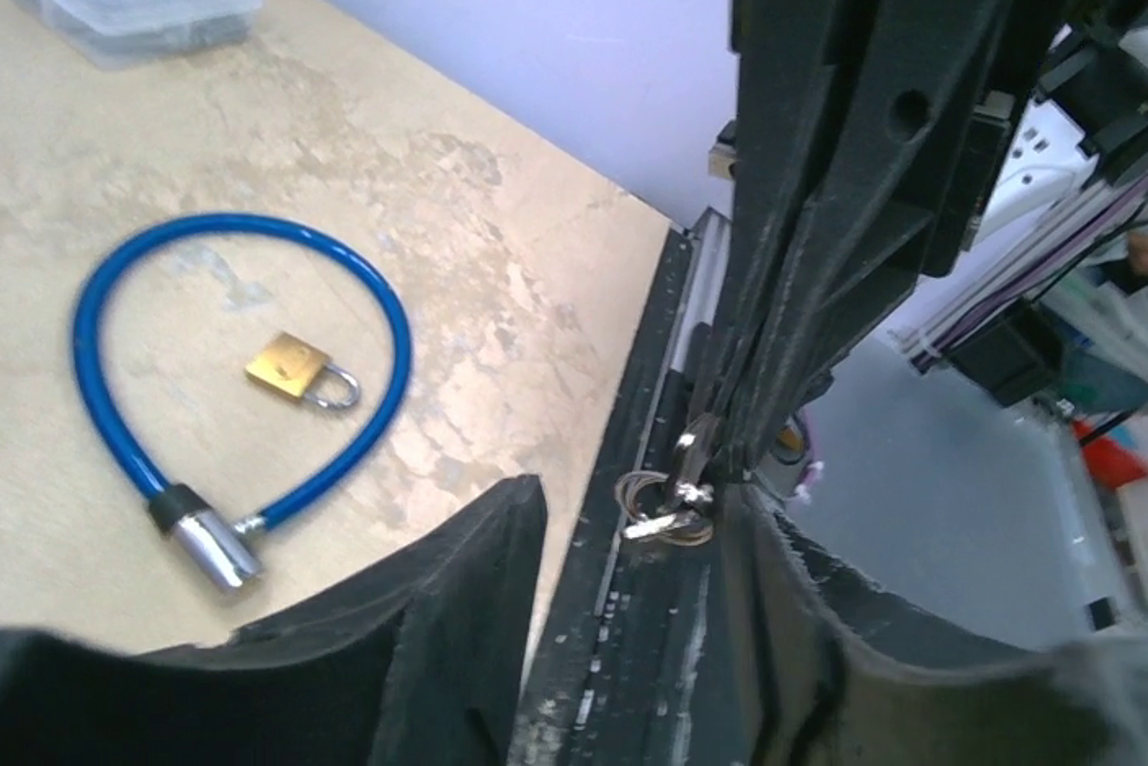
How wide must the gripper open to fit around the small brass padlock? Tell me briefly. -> About 3.4 cm.
